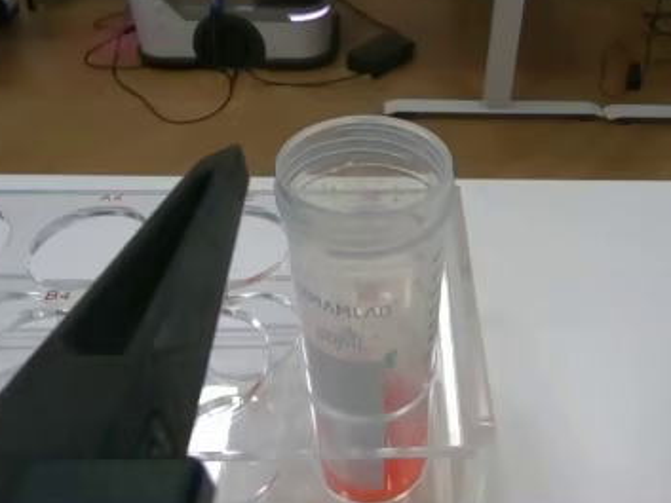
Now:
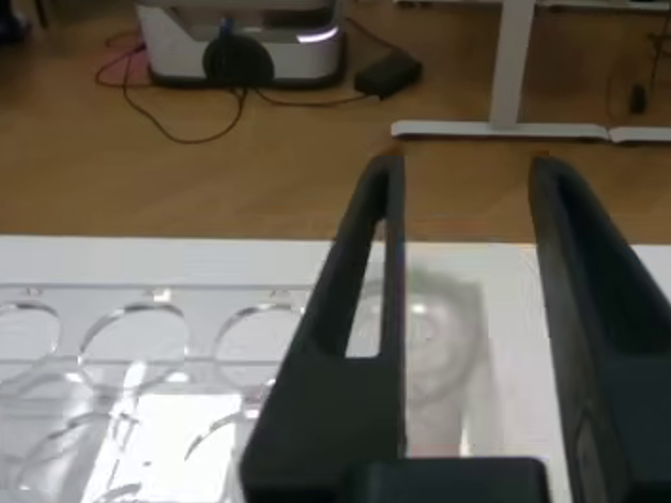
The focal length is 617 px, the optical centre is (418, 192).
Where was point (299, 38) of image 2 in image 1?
[290, 17]
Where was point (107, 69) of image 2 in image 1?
[96, 50]
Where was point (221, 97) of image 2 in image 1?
[212, 77]
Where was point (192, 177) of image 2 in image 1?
[184, 157]
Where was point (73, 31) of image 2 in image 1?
[61, 13]
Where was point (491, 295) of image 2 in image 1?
[480, 229]
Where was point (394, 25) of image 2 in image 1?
[387, 5]
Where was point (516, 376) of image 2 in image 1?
[505, 306]
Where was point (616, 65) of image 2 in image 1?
[611, 44]
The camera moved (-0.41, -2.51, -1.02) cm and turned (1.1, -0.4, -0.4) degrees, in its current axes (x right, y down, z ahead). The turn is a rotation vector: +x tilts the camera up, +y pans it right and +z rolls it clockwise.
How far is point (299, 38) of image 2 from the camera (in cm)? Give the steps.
In image 1: (290, 17)
Lens distortion: small
Corrected for the turn = (290, 17) rotated by (-1.1, 0.4, 0.4) degrees = (296, 29)
Parallax in y = 29 - 38 = -9 px, too small to triangulate
Depth ≈ 175.7 cm
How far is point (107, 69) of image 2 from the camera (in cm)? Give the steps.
In image 1: (96, 50)
Lens distortion: small
Corrected for the turn = (96, 50) rotated by (-1.1, 0.4, 0.4) degrees = (104, 61)
Parallax in y = 61 - 69 = -8 px, too small to triangulate
Depth ≈ 192.3 cm
